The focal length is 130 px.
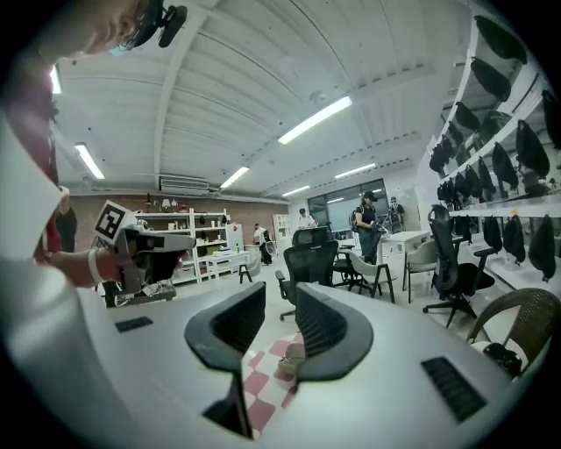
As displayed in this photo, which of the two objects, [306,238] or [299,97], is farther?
[299,97]

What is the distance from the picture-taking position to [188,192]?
3435 mm

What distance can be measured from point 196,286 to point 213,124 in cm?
338.6

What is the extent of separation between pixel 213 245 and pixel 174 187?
195.5 centimetres

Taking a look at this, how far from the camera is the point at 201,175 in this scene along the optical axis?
327.0cm

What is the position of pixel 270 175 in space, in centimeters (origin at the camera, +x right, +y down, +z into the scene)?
(-28.7, -135.8, 406.1)

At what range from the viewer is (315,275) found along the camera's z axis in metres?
1.158

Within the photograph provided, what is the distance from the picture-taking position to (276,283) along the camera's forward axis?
8.774 feet

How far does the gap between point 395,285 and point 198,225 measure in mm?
4681

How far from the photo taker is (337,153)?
3038 millimetres

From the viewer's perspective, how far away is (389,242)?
1.696m

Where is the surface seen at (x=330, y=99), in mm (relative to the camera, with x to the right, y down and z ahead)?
(749, -1736, 1460)

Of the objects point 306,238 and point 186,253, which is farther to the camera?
point 306,238

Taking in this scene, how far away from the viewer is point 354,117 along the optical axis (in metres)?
1.827

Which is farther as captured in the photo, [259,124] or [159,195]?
[159,195]

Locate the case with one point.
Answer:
(288,356)

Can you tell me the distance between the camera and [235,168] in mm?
3291

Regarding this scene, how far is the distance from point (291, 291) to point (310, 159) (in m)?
3.182
